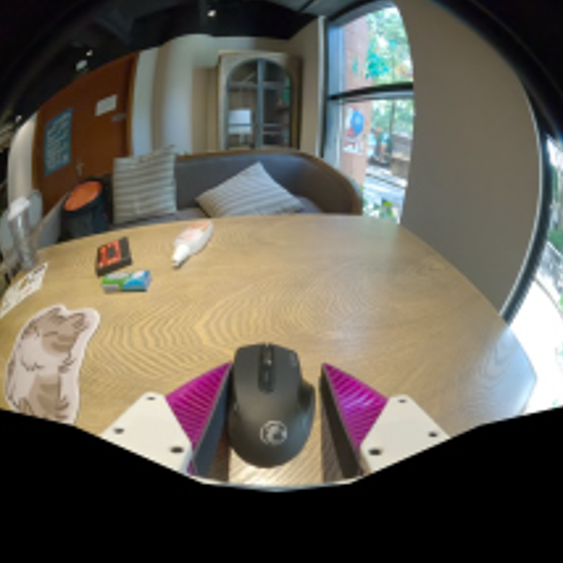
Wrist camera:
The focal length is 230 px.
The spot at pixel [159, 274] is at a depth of 33.9 centimeters.
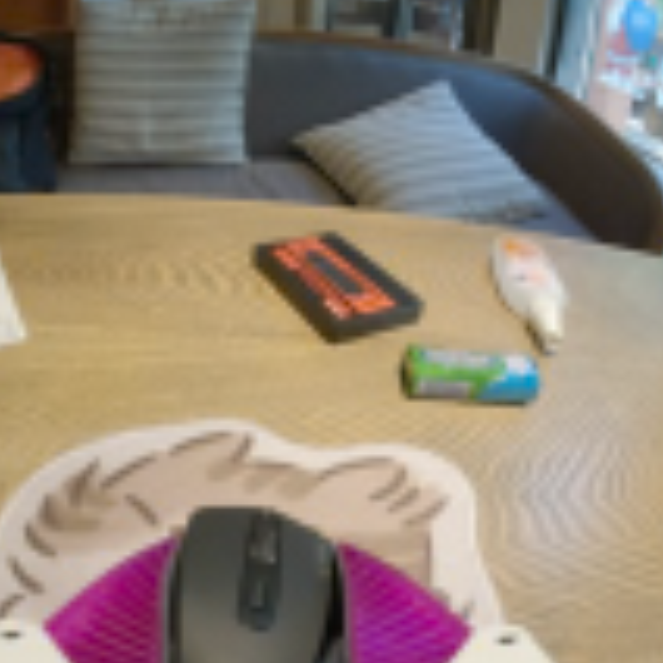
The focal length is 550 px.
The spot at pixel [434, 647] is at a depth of 9.8 centimeters.
